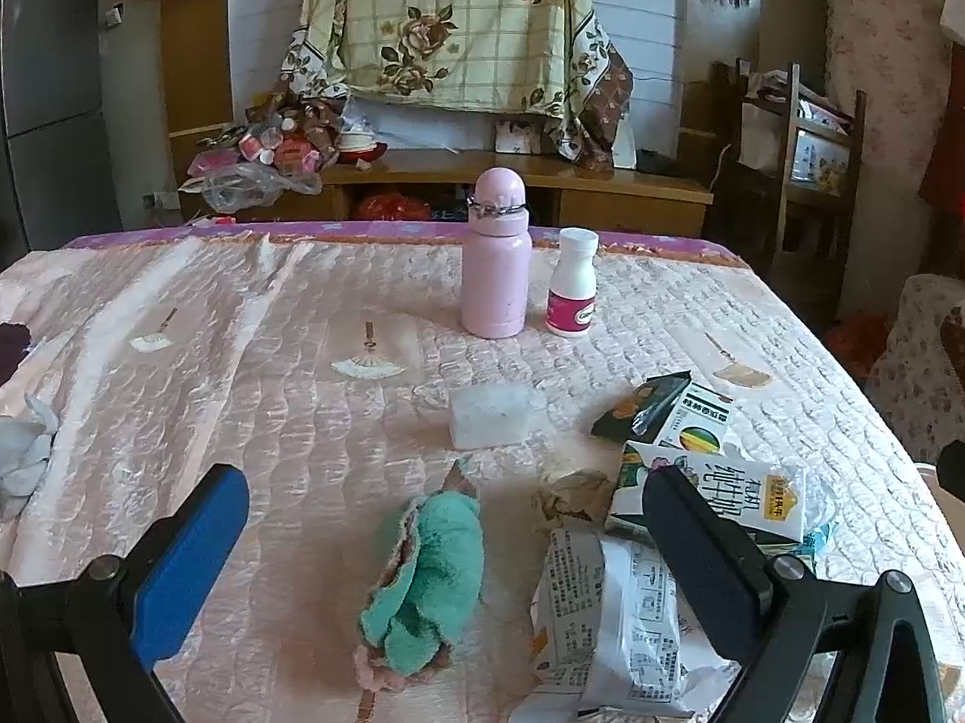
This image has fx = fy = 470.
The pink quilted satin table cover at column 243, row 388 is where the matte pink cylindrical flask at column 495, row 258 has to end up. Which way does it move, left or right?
Left
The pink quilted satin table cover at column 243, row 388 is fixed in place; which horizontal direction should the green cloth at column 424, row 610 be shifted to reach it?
Left
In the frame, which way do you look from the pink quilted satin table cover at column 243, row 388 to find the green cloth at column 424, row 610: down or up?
Down
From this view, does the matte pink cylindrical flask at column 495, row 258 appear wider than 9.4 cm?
No
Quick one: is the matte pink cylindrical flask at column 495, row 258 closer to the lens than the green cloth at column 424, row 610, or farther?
Farther
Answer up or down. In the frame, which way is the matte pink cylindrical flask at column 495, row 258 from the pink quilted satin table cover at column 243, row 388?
Up
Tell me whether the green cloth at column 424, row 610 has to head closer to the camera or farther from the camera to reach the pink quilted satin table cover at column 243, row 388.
Farther
